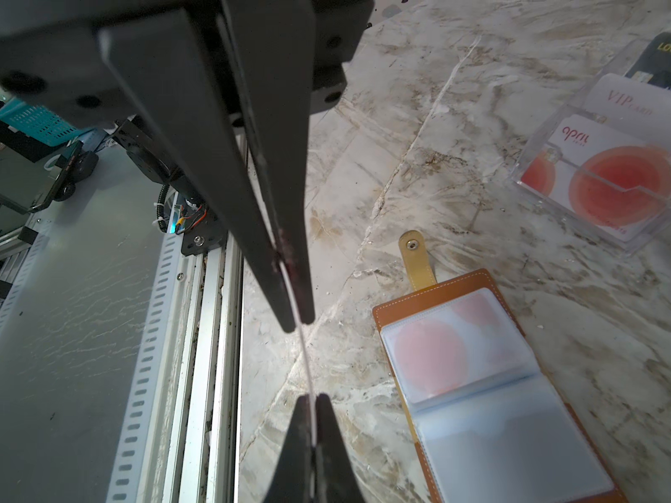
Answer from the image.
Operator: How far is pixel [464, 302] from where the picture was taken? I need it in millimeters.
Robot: approximately 242 millimeters
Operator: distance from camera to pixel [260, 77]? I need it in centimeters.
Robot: approximately 6.2 centimeters
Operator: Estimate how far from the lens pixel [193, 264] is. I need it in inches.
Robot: approximately 14.4 inches
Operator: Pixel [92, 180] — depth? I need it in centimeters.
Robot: approximately 57.7 centimeters
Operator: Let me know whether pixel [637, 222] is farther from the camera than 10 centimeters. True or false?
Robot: true
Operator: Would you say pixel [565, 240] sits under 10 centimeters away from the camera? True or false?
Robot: false
